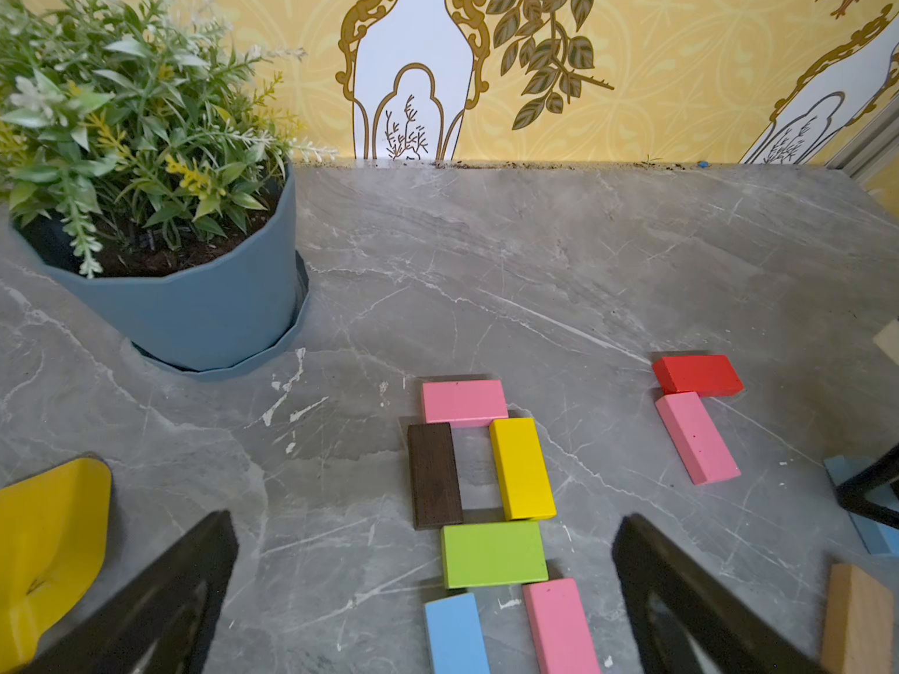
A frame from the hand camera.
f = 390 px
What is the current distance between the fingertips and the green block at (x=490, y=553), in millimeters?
164 millimeters

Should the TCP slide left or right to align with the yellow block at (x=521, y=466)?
Right

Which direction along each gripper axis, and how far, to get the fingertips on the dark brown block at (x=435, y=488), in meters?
0.01 meters to the right, 0.12 meters down, 0.11 meters forward

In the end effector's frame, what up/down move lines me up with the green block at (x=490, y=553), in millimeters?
135 millimeters down

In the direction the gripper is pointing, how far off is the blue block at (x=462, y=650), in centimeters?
5 centimeters

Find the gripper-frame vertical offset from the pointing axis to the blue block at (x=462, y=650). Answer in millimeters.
154 millimeters down

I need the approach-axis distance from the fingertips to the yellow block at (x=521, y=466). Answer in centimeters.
13 centimeters

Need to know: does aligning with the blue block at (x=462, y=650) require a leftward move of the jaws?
No

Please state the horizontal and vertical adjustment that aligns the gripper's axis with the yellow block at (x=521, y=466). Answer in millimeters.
69 millimeters to the right, 115 millimeters down

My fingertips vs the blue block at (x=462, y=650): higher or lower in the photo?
Higher

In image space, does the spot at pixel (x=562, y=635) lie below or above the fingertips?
Below

